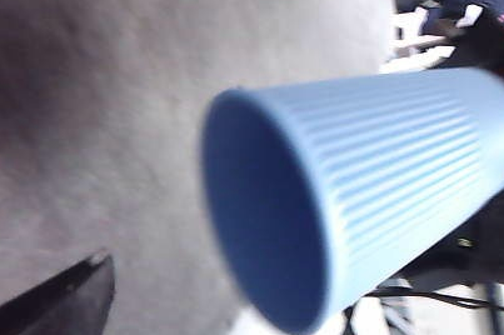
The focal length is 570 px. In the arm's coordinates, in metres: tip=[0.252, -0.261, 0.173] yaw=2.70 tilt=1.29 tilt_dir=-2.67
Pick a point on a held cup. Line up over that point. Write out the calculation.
Held cup: at (357, 191)
Spot straight below the gripper: left of the image
Gap right in the image ≈ 0.011 m
Gap up in the image ≈ 0.021 m
Image right, in the arm's axes = (cos(yaw), sin(yaw)) = (cos(2.70), sin(2.70)) = (-0.904, 0.427)
Image up, in the arm's axes = (-sin(yaw), cos(yaw)) = (-0.427, -0.904)
Move = gap right * image right + gap up * image up = 0.011 * (-0.904, 0.427) + 0.021 * (-0.427, -0.904) = (-0.019, -0.014) m
Goal = tip + move = (0.252, -0.261) + (-0.019, -0.014) = (0.233, -0.275) m
Length of the move = sqrt((-0.019)^2 + (-0.014)^2) = 0.024 m
Lined up before moving (within 0.02 m)? 0.024 >= 0.02, so no
